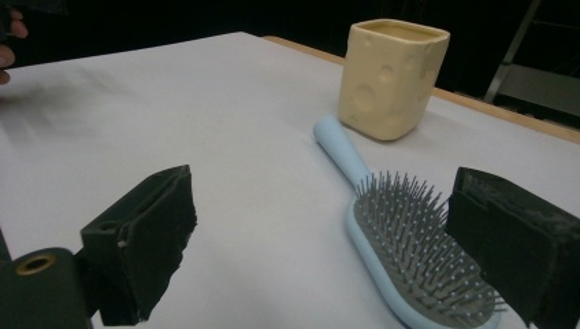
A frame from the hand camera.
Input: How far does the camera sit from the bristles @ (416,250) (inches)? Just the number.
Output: 7.3
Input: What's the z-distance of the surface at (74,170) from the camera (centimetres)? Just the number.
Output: 26.8
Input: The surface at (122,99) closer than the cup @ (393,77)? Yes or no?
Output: no
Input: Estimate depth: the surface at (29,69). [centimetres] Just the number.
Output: 44.5
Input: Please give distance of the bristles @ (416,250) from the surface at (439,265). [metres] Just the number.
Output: 0.015
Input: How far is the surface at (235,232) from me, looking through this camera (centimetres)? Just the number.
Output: 22.2
